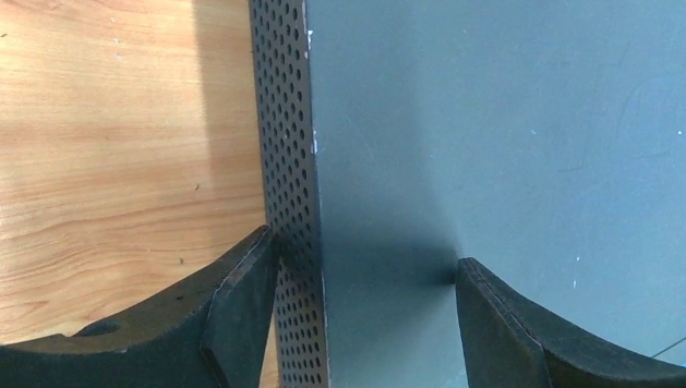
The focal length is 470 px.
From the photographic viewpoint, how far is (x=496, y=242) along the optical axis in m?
0.155

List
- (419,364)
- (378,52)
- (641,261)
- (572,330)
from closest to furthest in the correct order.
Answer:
1. (572,330)
2. (378,52)
3. (419,364)
4. (641,261)

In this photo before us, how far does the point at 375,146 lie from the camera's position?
0.417 ft

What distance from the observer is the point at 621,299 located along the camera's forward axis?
199 mm

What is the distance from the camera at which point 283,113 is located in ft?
0.432

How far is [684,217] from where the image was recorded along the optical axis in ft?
0.711

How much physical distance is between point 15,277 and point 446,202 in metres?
0.121

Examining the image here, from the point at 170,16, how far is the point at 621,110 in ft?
0.542

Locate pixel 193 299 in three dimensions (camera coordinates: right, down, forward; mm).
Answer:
(-30, 21, 97)

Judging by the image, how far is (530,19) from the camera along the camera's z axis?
0.484ft

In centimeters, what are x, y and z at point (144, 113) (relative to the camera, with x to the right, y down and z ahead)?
(-5.7, -2.3, 13.9)

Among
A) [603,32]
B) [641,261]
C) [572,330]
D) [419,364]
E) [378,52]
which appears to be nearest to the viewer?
[572,330]

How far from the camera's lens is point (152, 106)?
5.50 inches

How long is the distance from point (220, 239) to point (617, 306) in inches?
6.70

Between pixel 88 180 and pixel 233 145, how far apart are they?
0.042 m

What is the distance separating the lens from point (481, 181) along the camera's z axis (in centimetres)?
14.7

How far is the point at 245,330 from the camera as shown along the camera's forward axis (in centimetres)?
9.5

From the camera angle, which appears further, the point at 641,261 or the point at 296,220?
the point at 641,261

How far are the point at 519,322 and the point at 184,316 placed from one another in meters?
0.062

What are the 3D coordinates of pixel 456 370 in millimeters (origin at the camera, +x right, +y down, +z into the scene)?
(38, 59, 153)

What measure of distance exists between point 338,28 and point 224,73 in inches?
1.85

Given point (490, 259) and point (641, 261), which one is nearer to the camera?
point (490, 259)

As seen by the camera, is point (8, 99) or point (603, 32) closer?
point (8, 99)
